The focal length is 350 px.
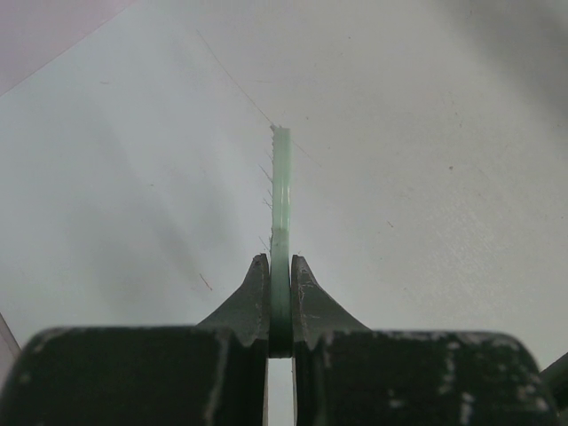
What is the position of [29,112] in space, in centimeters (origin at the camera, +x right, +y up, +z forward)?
(-35.3, 14.1, 47.9)

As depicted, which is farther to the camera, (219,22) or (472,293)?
(219,22)

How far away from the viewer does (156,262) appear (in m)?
0.443

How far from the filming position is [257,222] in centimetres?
44.0

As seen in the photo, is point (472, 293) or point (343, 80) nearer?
point (472, 293)

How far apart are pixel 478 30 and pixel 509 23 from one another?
4.0 centimetres

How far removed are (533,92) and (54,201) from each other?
0.634 m

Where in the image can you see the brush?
(281, 186)

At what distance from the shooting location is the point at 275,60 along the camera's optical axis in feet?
1.525

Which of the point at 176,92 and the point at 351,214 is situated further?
the point at 176,92

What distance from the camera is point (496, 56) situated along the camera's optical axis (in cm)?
44.1

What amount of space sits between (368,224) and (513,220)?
0.569 feet

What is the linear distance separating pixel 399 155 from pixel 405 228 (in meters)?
0.091

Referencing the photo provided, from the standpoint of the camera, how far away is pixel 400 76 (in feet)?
1.471

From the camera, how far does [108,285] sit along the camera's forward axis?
44.3cm

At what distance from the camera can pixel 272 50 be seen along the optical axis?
46.7cm

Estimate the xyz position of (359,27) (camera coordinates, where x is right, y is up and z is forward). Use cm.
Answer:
(9.9, 24.8, 46.1)

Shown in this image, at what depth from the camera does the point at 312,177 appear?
1.450ft
